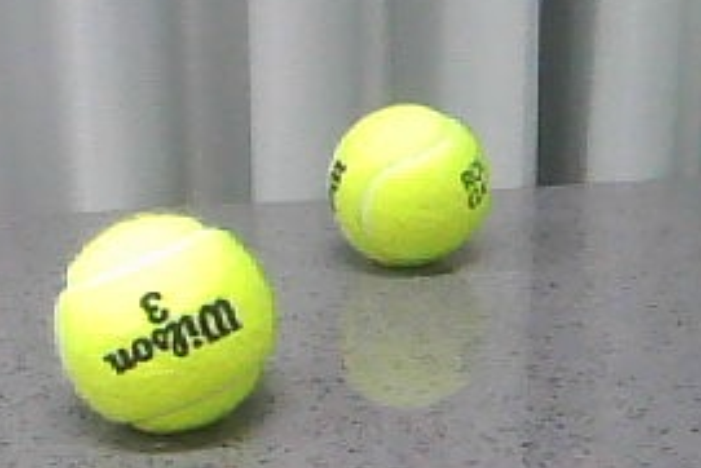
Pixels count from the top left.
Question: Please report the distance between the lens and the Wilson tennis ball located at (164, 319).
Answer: The depth is 36.5 centimetres.

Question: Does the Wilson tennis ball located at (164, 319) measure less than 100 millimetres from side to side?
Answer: Yes.

